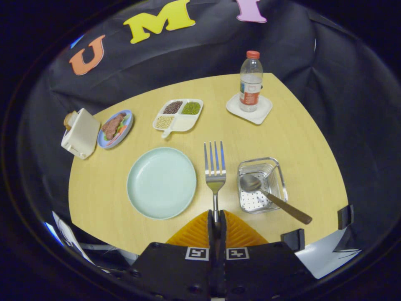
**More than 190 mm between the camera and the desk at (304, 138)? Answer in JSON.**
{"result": true}

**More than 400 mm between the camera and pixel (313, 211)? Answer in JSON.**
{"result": false}

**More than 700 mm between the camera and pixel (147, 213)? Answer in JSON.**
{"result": false}

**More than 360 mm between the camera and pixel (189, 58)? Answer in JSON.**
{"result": true}

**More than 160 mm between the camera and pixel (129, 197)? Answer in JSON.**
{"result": true}

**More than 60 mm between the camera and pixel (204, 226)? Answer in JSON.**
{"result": true}

